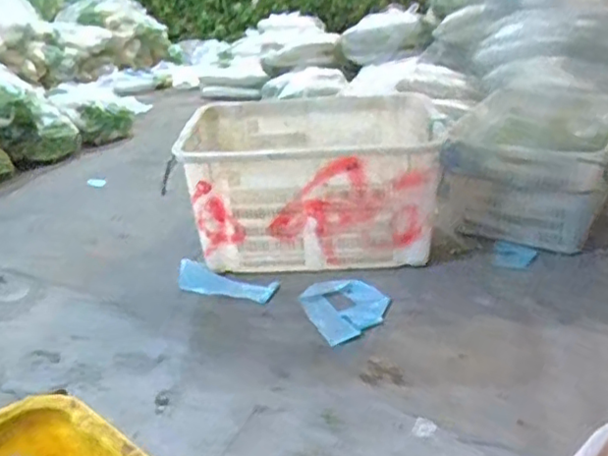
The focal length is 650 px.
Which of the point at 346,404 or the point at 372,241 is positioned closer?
the point at 346,404

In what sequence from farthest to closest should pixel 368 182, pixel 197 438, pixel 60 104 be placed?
pixel 60 104 → pixel 368 182 → pixel 197 438

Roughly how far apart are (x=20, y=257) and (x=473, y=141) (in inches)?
47.63

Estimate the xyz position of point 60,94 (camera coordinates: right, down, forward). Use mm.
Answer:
(-897, -490, 2397)

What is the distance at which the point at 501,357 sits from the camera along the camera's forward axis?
131.7 cm

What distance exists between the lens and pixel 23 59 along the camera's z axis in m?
2.649

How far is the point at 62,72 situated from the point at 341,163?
1787 millimetres

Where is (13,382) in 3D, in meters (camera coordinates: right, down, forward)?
(-0.601, 0.320, 1.344)

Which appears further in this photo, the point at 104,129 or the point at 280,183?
the point at 104,129

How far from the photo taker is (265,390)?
1275 millimetres

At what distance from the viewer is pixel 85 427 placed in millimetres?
773

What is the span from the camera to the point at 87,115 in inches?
94.66

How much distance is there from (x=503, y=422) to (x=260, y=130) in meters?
0.966

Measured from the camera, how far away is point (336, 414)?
1.187 meters

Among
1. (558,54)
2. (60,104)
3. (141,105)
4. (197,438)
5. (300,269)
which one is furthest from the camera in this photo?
(141,105)

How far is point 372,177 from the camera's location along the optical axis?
1.432 meters

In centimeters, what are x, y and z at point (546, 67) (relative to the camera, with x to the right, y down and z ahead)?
(75.5, -49.9, 202.5)

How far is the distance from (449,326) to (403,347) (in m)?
0.139

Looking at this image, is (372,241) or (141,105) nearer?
(372,241)

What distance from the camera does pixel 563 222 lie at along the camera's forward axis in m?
1.549

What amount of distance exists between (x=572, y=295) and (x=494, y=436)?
44.5 centimetres

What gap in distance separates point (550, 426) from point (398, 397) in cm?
26.4

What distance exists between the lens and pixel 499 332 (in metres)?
1.357
